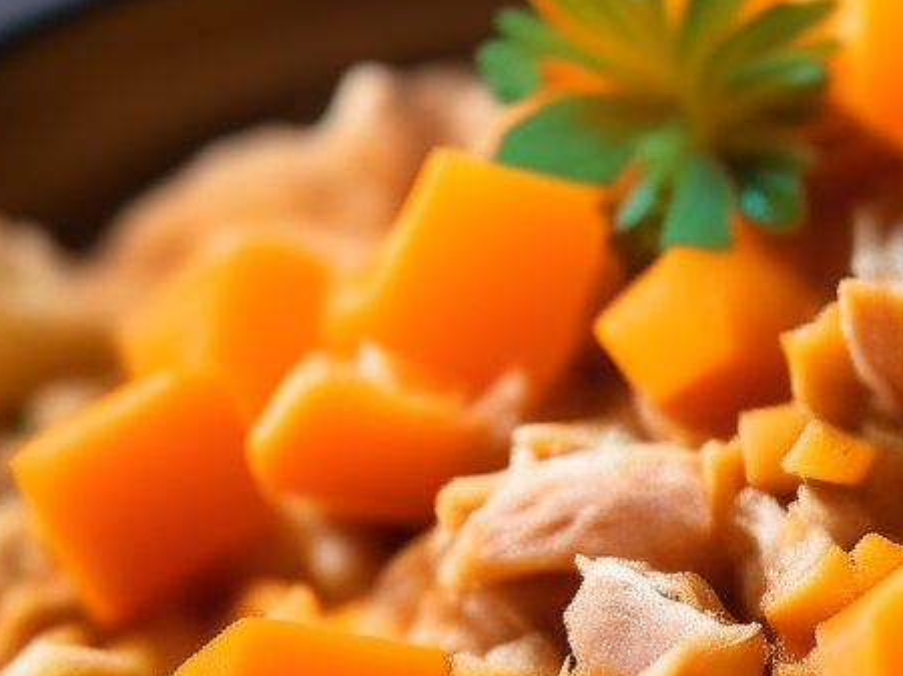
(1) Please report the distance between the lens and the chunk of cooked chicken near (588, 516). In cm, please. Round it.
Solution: around 27 centimetres
